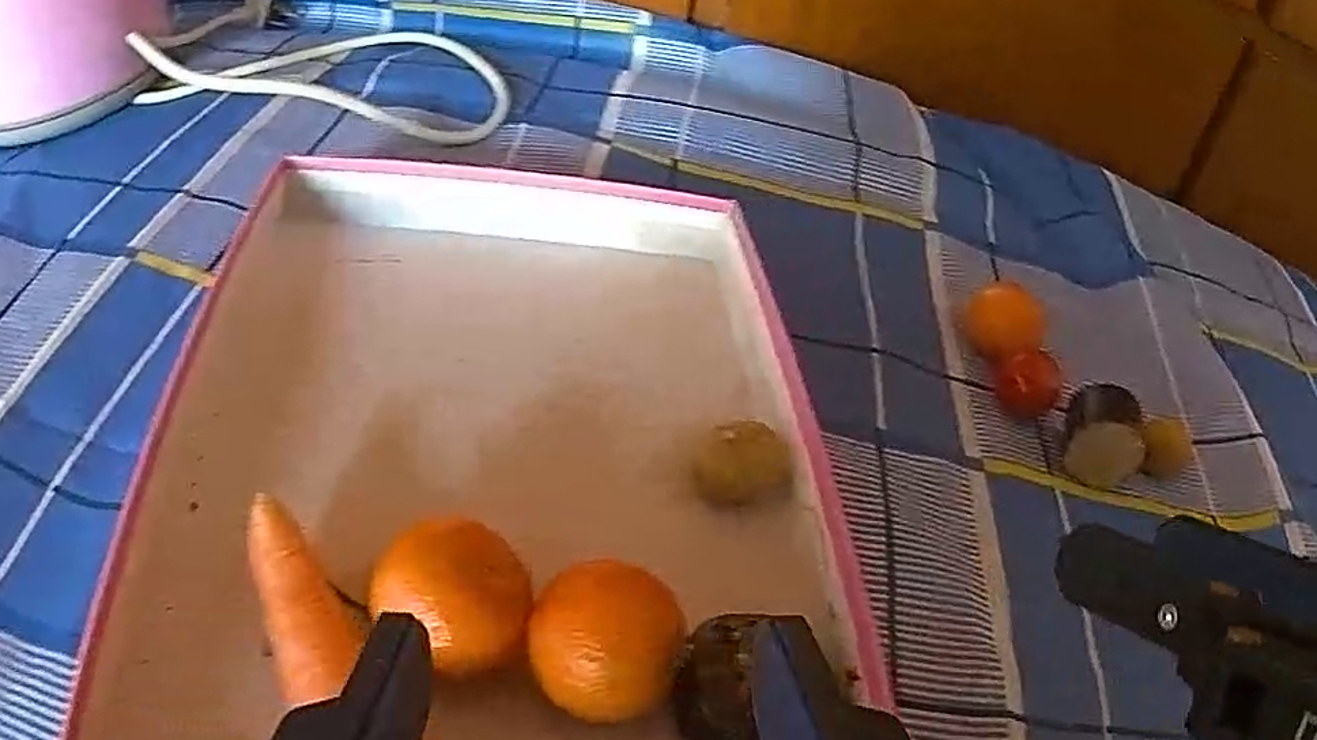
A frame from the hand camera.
**Suppose the planner mirrors the frame horizontally. Which side, right or left, holds the shallow pink-rimmed tray at (460, 338)?**
right

**If I tell a helper to swap the carrot with the small yellowish-green fruit at (742, 463), in which direction would they carry the small yellowish-green fruit at (742, 463) across the image, left or right?**
left

**Cutting the photo along a vertical line between the carrot and the small yellowish-green fruit at (742, 463), which half, right or left, would the small yellowish-green fruit at (742, 463) end up in?**
right

**With the camera held level facing north, which way from centre lies the shallow pink-rimmed tray at (460, 338), west or east?**
west

